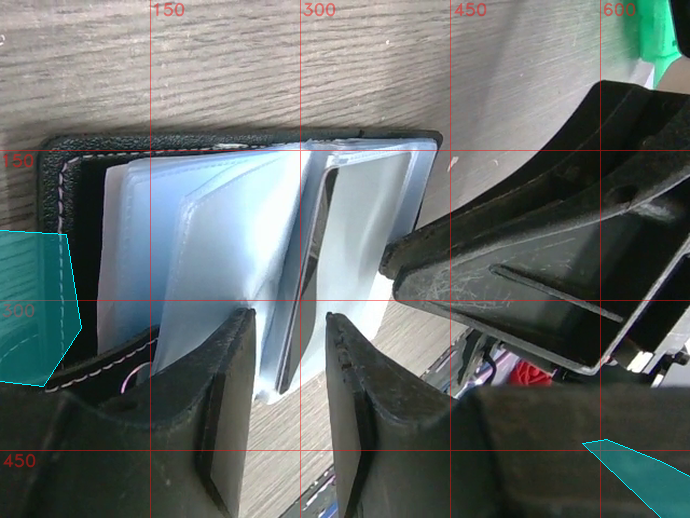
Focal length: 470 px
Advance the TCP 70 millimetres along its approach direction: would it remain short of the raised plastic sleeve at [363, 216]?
no
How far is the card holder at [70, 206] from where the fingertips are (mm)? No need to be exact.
The card holder at [70, 206] is 78 millimetres away.
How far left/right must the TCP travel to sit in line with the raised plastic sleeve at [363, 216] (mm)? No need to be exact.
For the raised plastic sleeve at [363, 216]: 26 millimetres right.
